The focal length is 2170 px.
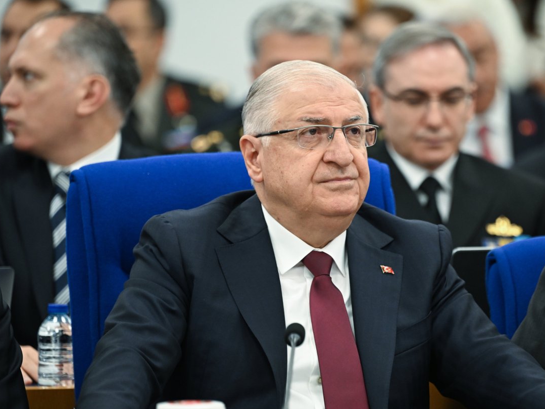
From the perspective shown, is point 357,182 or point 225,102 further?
point 225,102

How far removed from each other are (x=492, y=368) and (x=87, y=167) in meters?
1.14

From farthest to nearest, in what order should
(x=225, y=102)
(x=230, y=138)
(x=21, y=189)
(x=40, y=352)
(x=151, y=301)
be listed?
(x=225, y=102)
(x=230, y=138)
(x=21, y=189)
(x=40, y=352)
(x=151, y=301)

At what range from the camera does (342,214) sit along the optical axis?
503 cm

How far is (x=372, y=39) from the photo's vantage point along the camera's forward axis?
12500 millimetres

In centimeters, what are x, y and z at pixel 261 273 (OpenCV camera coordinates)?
(-3, 16, 501)

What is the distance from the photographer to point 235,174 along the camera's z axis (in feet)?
18.4

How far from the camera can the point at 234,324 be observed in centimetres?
488

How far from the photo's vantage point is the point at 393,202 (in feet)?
18.8

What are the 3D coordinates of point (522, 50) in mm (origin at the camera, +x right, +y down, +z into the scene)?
(1630, -1003, 14186)

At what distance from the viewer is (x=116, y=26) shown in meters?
8.15

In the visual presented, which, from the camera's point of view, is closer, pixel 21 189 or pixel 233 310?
pixel 233 310

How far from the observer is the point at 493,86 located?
37.5 feet

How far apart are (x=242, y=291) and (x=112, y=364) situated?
61cm

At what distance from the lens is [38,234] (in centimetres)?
698

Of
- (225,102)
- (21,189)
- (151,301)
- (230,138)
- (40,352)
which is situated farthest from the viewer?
(225,102)

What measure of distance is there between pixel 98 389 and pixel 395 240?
4.34 ft

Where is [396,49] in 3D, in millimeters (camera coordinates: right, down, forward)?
(489, -608, 8548)

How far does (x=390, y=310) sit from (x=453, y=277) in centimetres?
38

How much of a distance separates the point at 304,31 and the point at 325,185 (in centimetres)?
489

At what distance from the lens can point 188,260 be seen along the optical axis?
4.94 m

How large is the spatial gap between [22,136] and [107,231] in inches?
89.7
